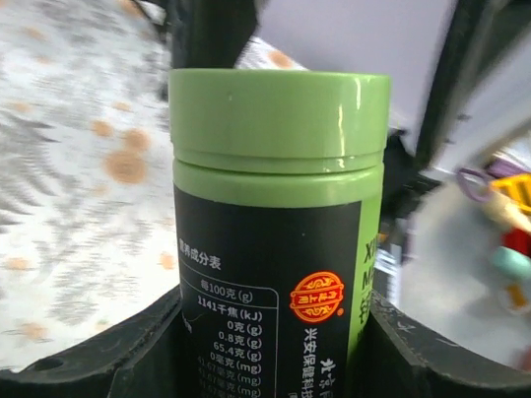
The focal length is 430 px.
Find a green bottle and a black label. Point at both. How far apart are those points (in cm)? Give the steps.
Green bottle: at (280, 131), depth ≈ 8.0 cm
Black label: at (268, 257), depth ≈ 8.8 cm
Difference in the image plane ≈ 2.4 cm
Depth difference = 8.8 − 8.0 = 0.8 cm
Straight-line distance = √(difference in the image plane² + depth difference²) = √(2.4² + 0.8²) = 2.5 cm
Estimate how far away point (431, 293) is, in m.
0.61
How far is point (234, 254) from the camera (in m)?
0.09
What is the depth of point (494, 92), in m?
0.41
